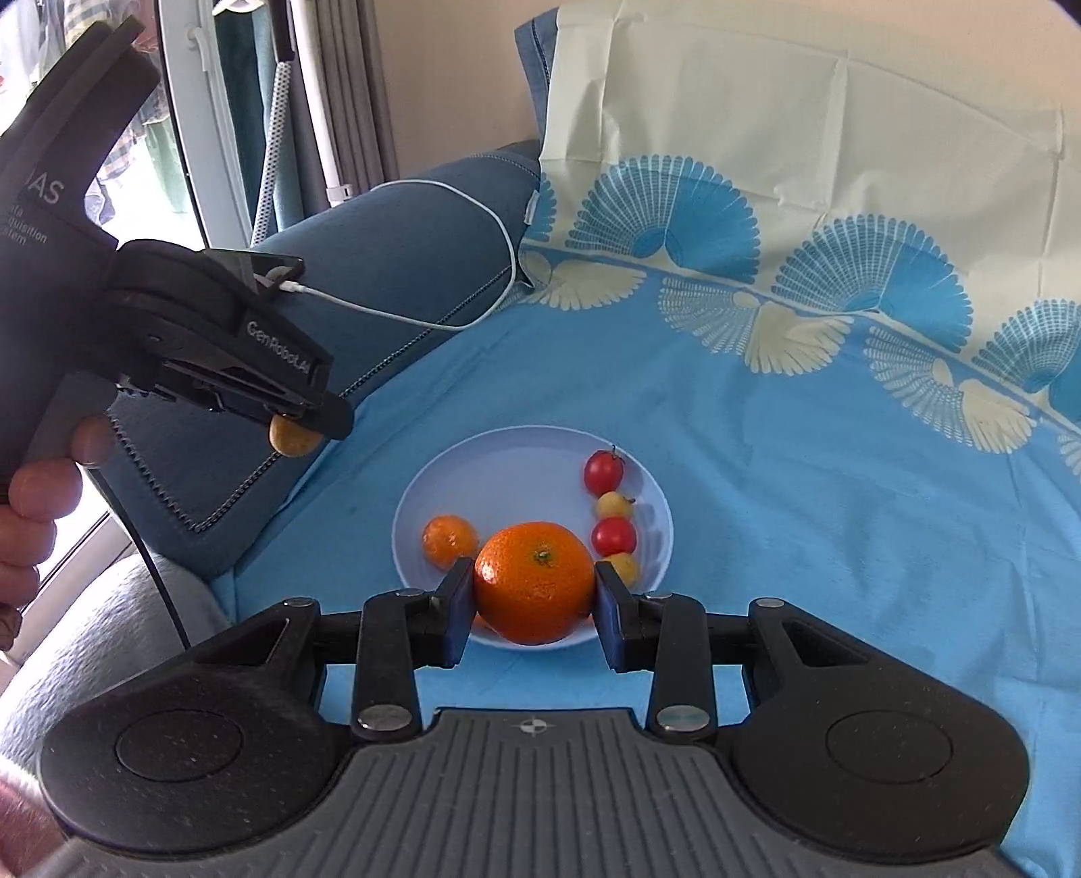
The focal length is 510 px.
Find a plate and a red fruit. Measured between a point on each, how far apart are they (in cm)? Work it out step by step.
Plate: at (505, 477), depth ~ 40.1 cm
Red fruit: at (613, 535), depth ~ 34.0 cm
Gap across the image ~ 8.6 cm
Depth gap = 40.1 - 34.0 = 6.1 cm
Total distance = sqrt(gap across the image**2 + depth gap**2) = sqrt(8.6**2 + 6.1**2) = 10.5 cm
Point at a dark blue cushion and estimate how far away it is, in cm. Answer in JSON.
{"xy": [200, 479], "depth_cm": 32.0}
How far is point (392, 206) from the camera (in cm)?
50.3
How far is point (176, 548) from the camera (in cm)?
30.4
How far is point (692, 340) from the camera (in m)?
0.536
